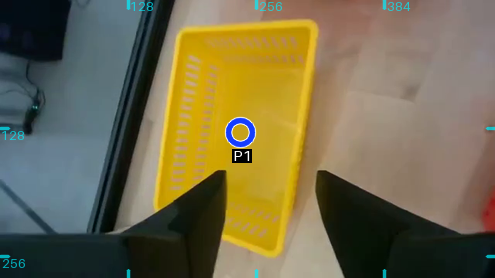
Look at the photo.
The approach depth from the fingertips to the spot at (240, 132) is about 0.12 m.
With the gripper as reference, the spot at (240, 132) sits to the left.
